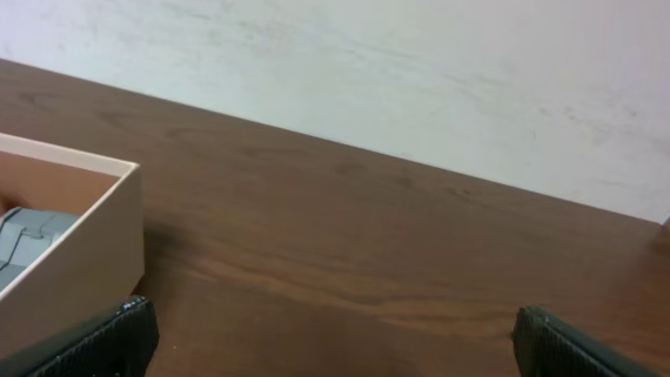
Measured from the camera, point (1, 263) is 206mm away.
Measured from the camera, point (535, 36) is 523mm away.
Measured from the camera, point (287, 207) is 431mm away.
Measured from the camera, point (239, 142) is 540mm away.
